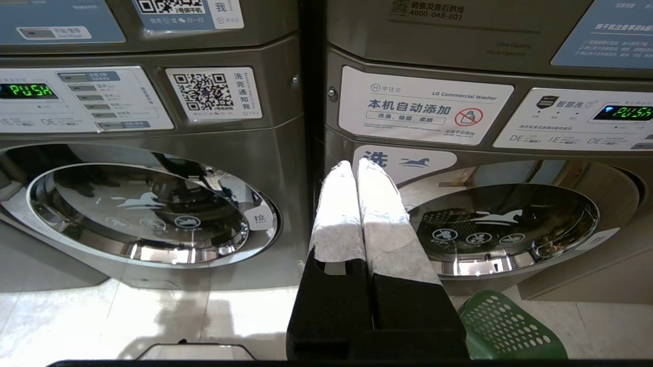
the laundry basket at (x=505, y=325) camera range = 961 mm
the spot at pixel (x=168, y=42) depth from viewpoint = 340 mm
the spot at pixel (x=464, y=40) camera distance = 317 mm
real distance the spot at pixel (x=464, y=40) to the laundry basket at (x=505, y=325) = 932 mm
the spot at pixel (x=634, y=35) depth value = 302 mm
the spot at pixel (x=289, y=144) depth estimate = 521 mm
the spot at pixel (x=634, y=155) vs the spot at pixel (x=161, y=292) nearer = the spot at pixel (x=634, y=155)
